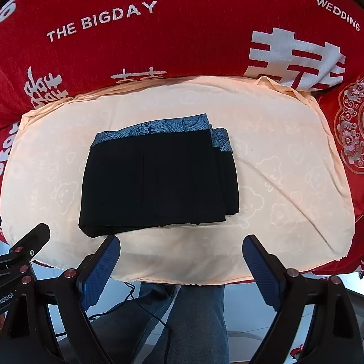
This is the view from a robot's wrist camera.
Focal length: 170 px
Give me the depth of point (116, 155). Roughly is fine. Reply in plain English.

The range from the camera to point (116, 155) is 12 in.

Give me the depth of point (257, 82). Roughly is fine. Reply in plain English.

The range from the camera to point (257, 82) is 17 in.

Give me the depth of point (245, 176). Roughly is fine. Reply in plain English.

The range from the camera to point (245, 176) is 14 in.

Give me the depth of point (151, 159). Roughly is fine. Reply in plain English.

The range from the camera to point (151, 159) is 12 in.

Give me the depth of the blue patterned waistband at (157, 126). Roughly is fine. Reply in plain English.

The range from the camera to the blue patterned waistband at (157, 126) is 13 in.

